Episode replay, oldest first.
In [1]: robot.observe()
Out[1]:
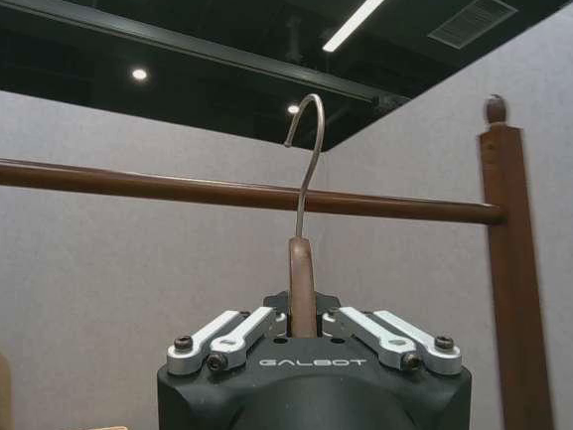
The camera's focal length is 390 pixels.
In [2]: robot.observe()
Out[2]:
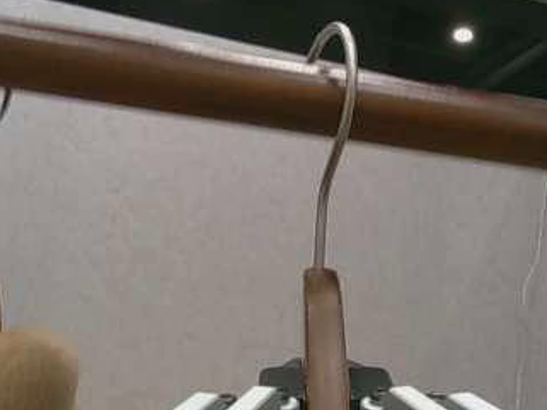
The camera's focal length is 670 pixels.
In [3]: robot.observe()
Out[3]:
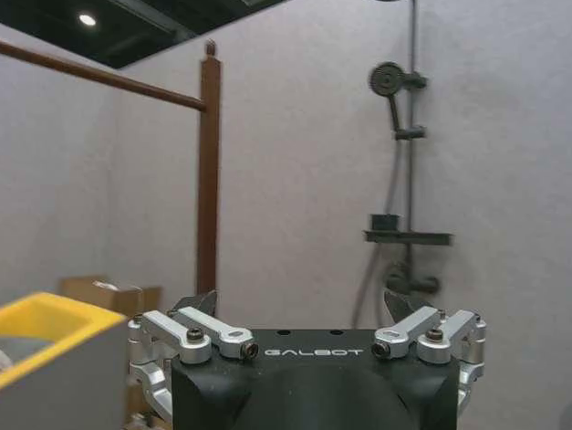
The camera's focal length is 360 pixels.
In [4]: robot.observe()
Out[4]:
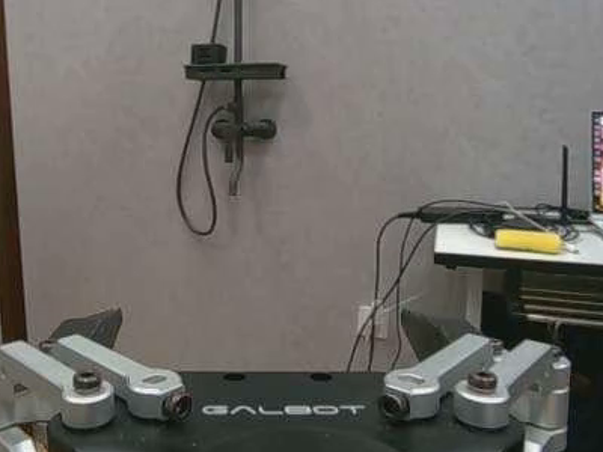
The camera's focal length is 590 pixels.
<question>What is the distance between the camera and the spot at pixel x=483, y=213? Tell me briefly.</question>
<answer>It's about 1.40 m away.</answer>
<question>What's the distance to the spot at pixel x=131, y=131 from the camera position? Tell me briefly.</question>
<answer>Somewhere near 1.82 m.</answer>
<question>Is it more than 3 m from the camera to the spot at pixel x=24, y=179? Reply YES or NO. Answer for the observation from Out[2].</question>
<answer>NO</answer>
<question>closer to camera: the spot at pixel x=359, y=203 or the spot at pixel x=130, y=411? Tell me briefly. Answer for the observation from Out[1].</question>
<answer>Closer: the spot at pixel x=359, y=203</answer>
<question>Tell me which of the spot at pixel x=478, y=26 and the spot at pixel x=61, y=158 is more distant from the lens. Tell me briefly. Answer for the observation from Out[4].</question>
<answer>The spot at pixel x=61, y=158 is farther.</answer>
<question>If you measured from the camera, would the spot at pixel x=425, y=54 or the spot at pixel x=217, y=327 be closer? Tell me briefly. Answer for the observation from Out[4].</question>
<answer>Pretty sure it's the spot at pixel x=425, y=54.</answer>
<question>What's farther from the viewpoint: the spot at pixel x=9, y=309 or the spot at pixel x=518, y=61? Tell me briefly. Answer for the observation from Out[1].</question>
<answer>The spot at pixel x=9, y=309 is the more distant one.</answer>
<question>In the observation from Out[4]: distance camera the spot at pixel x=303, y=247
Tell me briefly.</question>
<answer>Looks like 1.77 m.</answer>
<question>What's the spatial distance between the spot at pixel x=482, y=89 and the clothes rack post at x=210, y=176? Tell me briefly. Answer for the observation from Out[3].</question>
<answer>Roughly 0.96 m in a straight line.</answer>
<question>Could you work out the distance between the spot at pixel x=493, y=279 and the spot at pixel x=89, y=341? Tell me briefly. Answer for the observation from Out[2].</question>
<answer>Somewhere around 1.06 m.</answer>
